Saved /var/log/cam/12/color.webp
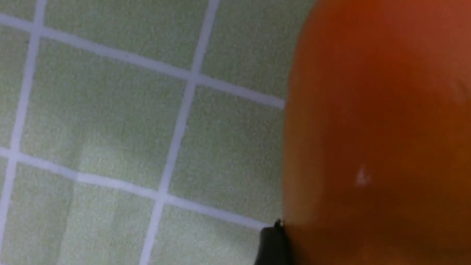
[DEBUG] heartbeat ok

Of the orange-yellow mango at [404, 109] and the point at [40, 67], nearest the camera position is the orange-yellow mango at [404, 109].
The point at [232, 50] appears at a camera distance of 138 millimetres.
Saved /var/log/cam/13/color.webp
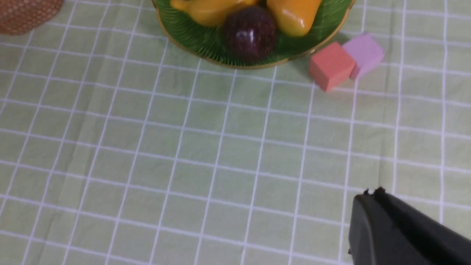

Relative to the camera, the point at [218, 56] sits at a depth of 403 millimetres.
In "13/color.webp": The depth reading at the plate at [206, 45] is 417 millimetres.
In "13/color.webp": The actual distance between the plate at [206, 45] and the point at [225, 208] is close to 202 millimetres.
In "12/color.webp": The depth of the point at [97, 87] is 142 millimetres.
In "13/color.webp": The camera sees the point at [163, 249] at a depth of 358 millimetres.
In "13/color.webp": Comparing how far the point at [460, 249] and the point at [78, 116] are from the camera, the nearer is the point at [460, 249].
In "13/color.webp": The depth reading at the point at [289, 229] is 348 millimetres.
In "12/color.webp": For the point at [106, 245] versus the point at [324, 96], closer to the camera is the point at [324, 96].
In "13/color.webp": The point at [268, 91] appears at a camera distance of 396 millimetres.
